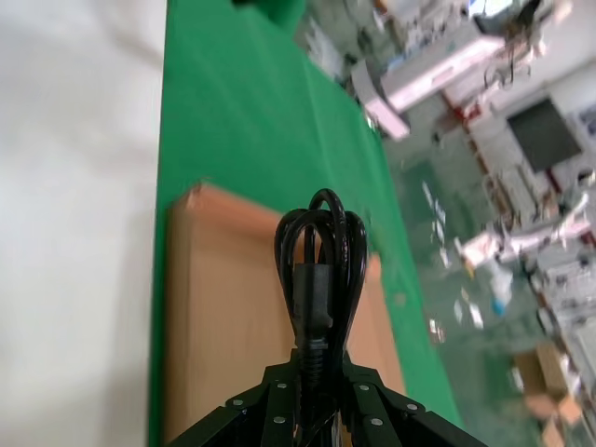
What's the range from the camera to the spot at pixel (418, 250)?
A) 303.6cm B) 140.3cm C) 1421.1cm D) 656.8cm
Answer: A
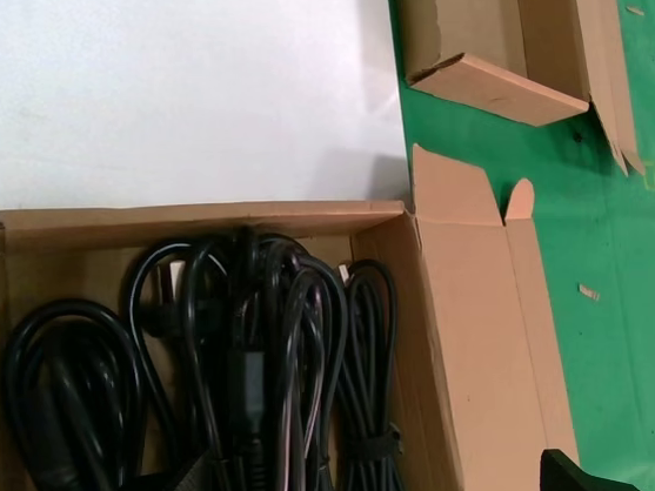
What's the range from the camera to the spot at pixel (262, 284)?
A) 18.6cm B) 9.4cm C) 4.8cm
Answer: A
